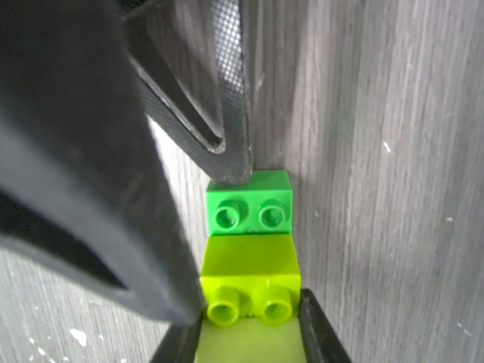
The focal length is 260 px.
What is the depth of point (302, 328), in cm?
8.1
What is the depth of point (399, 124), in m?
0.104
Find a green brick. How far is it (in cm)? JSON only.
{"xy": [251, 208], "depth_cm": 9.6}
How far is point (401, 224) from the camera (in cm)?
11.5
